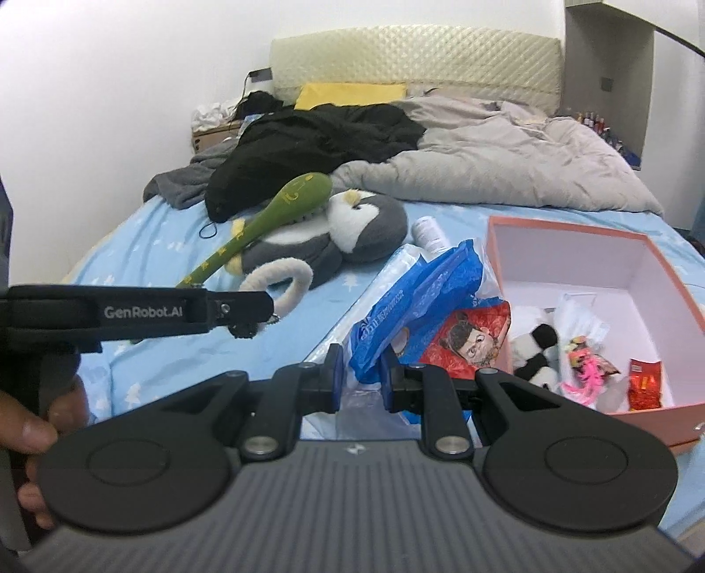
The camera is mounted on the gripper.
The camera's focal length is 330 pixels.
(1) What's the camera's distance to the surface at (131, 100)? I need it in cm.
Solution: 122.9 cm from the camera.
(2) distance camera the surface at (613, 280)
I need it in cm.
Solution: About 45.3 cm.
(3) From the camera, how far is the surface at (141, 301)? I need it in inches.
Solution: Roughly 4.3 in.
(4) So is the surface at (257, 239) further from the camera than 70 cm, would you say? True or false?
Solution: false
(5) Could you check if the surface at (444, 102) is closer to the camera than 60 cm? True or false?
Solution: false
